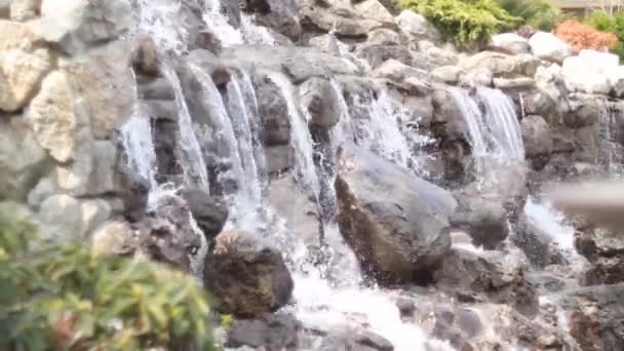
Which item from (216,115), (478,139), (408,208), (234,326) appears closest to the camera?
(234,326)

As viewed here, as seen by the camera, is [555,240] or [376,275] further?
[555,240]

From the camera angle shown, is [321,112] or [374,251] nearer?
[374,251]

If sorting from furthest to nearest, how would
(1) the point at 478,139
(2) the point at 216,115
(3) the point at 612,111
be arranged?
(3) the point at 612,111, (1) the point at 478,139, (2) the point at 216,115

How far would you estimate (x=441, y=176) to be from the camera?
13555 millimetres

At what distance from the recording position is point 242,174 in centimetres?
1006

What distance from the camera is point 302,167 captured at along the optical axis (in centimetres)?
1060

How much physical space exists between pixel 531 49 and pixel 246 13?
330 inches

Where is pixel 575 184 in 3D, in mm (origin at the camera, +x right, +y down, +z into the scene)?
(4876, 162, 16359)

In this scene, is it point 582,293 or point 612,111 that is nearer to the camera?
point 582,293

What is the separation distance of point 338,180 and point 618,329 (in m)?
3.03

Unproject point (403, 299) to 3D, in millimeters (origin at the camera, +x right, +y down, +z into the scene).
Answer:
(815, 1098, 7840)

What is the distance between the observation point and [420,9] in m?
20.7

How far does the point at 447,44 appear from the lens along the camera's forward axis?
20688 millimetres

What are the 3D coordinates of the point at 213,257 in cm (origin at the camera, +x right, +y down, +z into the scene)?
(-75, 63, 677)

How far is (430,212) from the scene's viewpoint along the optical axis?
8.59 m

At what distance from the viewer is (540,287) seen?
928cm

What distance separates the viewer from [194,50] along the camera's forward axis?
11.5m

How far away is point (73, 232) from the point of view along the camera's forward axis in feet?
16.2

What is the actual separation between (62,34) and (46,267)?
10.2 feet

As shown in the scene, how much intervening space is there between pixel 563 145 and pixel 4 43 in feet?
43.7

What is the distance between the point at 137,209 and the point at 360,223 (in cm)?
308

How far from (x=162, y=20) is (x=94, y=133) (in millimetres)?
7736
